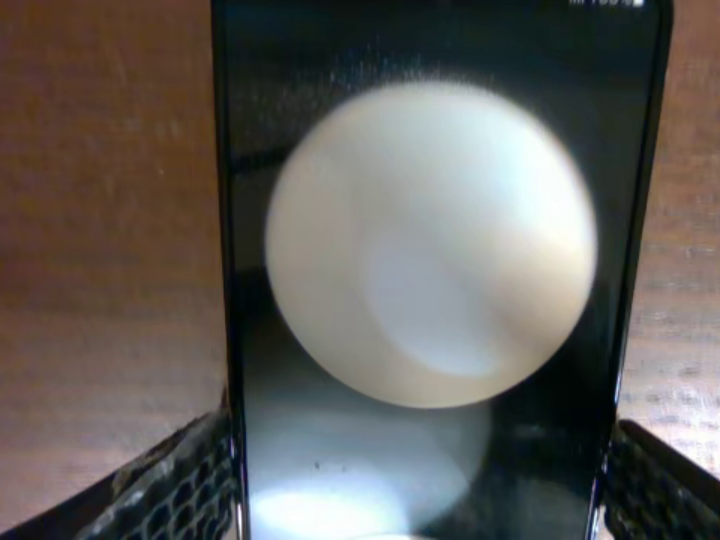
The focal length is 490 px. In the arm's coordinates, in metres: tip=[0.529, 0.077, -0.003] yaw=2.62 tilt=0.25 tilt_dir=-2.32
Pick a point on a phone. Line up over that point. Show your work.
Phone: pixel (359, 467)
Going straight down, the gripper lands at: (423, 443)
Error right in the picture ≈ -0.012 m
Error up in the picture ≈ -0.001 m
Picture right, in the arm's axes = (cos(yaw), sin(yaw)) = (cos(2.62), sin(2.62)) = (-0.867, 0.498)
Picture up, in the arm's axes = (-sin(yaw), cos(yaw)) = (-0.498, -0.867)
Move = error right × picture right + error up × picture up = -0.012 × (-0.867, 0.498) + (-0.001) × (-0.498, -0.867) = (0.011, -0.005) m
New position = tip + move = (0.529, 0.077) + (0.011, -0.005) = (0.540, 0.072) m
Distance to move = √(0.011² + (-0.005)²) = 0.012 m
Lined up before moving (within 0.02 m)? 0.012 < 0.02, so yes
